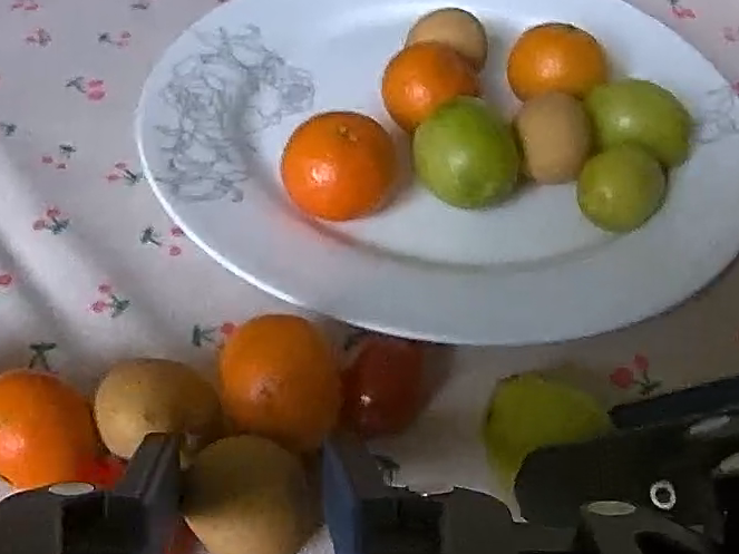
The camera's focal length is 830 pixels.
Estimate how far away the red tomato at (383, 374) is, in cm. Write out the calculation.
Physical size ≈ 2.2 cm
Edges: (383, 337), (383, 435)
Size in pixels = 435 − 337 = 98 px
Distance from the camera = focal length × physical size / size in pixels = 830 × 2.2 / 98 = 18.6 cm
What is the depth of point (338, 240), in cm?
22.3
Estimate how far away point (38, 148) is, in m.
0.27
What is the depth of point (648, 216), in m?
0.21
